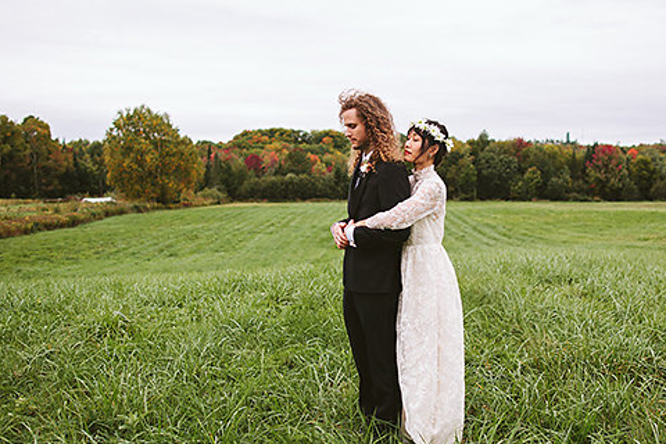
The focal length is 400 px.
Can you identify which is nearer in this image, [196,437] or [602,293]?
[196,437]

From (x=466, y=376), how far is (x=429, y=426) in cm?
104

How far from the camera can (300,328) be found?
4.55 m

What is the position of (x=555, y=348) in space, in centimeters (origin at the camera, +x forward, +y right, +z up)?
(358, 213, -121)

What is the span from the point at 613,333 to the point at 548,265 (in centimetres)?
332

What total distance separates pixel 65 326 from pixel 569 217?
113ft

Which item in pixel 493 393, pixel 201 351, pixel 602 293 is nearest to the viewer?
pixel 493 393

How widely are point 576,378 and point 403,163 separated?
225cm

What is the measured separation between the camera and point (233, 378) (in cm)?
361

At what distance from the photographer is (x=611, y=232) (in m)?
22.7

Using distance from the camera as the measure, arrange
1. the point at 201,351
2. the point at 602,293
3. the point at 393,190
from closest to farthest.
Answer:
the point at 393,190, the point at 201,351, the point at 602,293

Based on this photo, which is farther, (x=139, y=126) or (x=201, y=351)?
(x=139, y=126)

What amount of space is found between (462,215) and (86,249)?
28.0 meters

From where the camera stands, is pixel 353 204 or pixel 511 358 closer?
pixel 353 204

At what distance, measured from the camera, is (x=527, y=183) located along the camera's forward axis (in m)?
47.3

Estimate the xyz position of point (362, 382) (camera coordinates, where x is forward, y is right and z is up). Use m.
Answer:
(2.86, 0.23, -1.13)

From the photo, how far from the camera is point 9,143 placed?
50.9 ft

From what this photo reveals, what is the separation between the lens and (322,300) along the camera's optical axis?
540cm

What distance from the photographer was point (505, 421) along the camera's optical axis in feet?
8.69

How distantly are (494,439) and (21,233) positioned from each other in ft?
67.5

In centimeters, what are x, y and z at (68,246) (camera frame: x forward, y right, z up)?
(1982, -1168, -101)

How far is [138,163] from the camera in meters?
36.1

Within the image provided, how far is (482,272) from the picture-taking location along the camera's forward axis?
6.86m
